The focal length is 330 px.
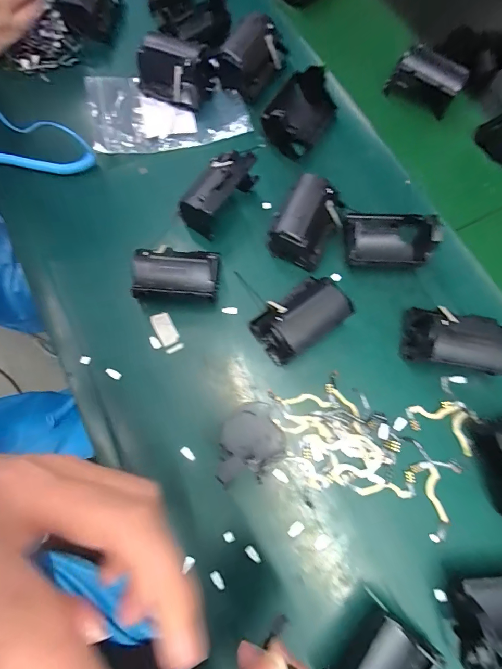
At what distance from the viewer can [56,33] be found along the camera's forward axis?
36.3cm

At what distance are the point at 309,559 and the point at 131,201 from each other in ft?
1.144

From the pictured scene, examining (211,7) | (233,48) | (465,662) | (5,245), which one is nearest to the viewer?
(465,662)

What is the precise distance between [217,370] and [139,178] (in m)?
0.212

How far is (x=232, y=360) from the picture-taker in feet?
0.911

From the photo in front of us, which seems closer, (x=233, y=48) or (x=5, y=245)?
(x=233, y=48)

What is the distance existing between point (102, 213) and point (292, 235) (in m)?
0.193

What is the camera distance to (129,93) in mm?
352

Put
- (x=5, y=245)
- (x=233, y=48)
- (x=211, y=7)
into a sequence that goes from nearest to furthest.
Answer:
(x=233, y=48) → (x=211, y=7) → (x=5, y=245)

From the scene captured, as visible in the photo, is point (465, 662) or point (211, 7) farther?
point (211, 7)

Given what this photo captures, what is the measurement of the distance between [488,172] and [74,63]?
457mm

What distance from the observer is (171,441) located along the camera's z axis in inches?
10.37

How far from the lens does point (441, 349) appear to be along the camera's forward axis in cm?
24.6

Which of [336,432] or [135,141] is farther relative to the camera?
[135,141]

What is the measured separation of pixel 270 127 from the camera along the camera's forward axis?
326mm

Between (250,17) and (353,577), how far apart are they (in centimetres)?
49.4

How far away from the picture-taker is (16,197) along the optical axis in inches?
12.95

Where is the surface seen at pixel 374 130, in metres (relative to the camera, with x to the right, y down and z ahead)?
(0.125, -0.207, 0.337)

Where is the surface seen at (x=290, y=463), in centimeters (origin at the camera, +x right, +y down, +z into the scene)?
(3.0, 10.0, 25.8)

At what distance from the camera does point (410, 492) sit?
0.253 m

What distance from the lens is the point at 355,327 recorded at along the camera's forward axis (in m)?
0.288

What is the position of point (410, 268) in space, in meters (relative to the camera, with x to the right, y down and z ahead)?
(0.140, -0.058, 0.292)

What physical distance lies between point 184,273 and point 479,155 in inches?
13.31
